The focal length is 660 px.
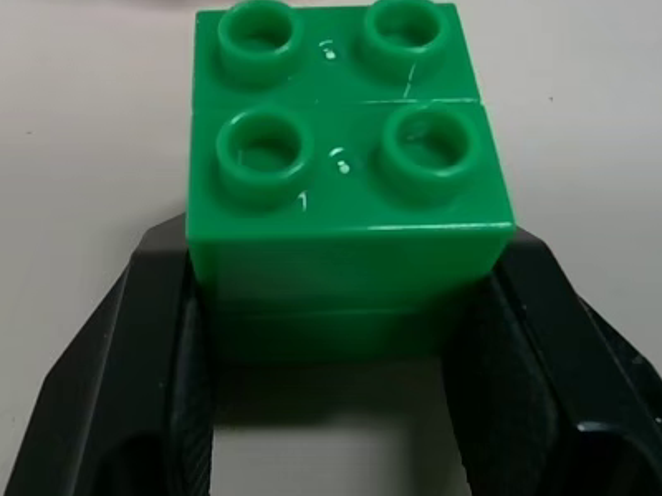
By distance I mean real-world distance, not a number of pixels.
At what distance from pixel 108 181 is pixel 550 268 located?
65 mm

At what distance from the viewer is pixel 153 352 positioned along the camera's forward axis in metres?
0.064

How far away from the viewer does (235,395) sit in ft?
0.270

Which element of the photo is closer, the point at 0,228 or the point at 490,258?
the point at 490,258

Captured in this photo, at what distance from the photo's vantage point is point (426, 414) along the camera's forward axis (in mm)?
84

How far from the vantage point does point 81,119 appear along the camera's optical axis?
0.107 m

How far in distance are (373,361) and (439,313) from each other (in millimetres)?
10

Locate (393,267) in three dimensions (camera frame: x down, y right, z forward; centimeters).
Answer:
(0.2, 0.7, 7.2)

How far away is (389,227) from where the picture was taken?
2.63 inches

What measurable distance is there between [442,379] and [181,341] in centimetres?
3.6

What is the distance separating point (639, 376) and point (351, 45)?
0.047 meters

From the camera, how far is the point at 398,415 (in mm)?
84

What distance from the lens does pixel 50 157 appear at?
102 millimetres

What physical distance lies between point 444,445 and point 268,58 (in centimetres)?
5.1

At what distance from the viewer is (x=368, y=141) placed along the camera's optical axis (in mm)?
71

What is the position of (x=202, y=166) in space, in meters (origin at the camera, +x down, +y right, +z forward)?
(-0.009, -0.014, 0.069)

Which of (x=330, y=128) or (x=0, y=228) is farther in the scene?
(x=0, y=228)

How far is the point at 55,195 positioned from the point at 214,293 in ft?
0.132

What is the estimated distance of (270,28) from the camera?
0.251 ft

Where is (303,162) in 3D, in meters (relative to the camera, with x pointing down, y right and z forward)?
(-0.009, -0.003, 0.065)
